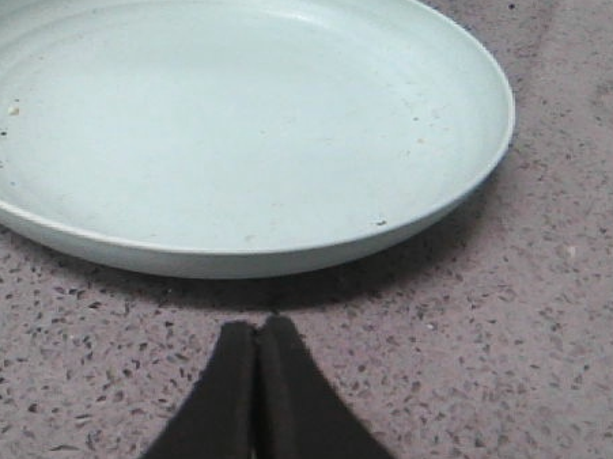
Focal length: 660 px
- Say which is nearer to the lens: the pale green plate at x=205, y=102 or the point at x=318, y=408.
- I'd say the point at x=318, y=408.
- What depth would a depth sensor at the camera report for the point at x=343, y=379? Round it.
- Roughly 17cm from the viewpoint.
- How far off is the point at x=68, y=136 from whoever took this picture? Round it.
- It's about 23cm away.
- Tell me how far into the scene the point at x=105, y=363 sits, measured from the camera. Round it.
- I'd say 17cm.
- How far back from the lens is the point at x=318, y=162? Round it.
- 23cm, roughly.
